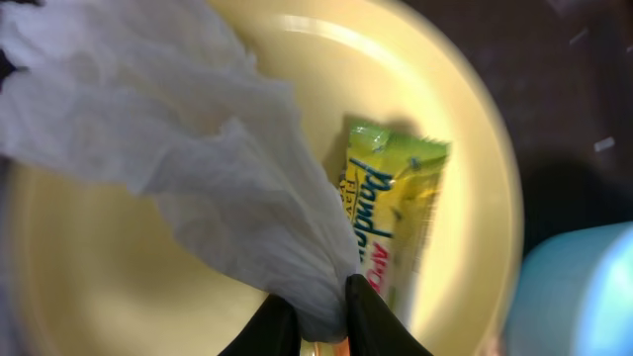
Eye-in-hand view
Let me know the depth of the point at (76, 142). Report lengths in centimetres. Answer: 10.7
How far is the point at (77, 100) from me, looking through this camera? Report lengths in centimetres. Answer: 10.7
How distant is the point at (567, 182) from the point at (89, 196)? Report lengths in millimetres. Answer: 232
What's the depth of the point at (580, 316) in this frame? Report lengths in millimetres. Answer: 119
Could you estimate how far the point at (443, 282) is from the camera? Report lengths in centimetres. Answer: 14.9
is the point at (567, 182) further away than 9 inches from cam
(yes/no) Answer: No
